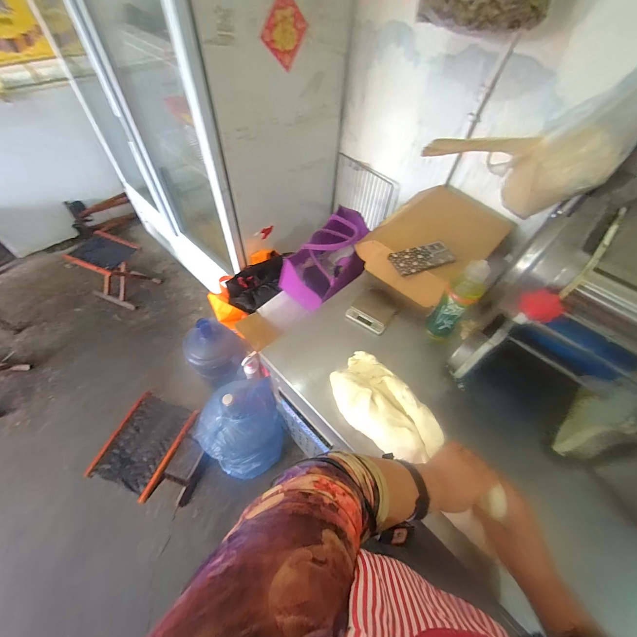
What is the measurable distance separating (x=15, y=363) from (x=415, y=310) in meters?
1.925

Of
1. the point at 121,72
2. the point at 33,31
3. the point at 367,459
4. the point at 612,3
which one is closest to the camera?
the point at 367,459

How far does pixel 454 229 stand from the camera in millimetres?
861

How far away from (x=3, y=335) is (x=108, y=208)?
3.232ft

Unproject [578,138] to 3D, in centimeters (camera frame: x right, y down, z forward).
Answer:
(37.4, -25.8, 40.8)

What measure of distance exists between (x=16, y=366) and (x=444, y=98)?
214.7cm

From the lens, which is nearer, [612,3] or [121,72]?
[612,3]

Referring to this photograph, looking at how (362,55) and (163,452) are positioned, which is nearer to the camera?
(362,55)

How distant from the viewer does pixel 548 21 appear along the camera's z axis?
23.81 inches

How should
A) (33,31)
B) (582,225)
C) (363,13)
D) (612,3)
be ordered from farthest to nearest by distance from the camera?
(33,31) → (363,13) → (612,3) → (582,225)

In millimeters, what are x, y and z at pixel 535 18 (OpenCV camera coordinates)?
(402, -557, 526)

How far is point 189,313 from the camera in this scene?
1701 mm

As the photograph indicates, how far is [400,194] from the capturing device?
1.072 meters

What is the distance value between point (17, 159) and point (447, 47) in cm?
217.3

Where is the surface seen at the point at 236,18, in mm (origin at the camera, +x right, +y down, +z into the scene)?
(-188, -687, 650)

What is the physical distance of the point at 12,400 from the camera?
1349 mm

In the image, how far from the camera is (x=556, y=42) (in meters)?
0.609

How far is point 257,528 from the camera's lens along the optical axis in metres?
0.202

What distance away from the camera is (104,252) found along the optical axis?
1596 mm

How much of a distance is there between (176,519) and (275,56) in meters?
1.592

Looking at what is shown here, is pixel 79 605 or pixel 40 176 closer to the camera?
pixel 79 605

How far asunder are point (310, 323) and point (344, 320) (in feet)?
0.283

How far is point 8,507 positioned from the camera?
115.5 cm
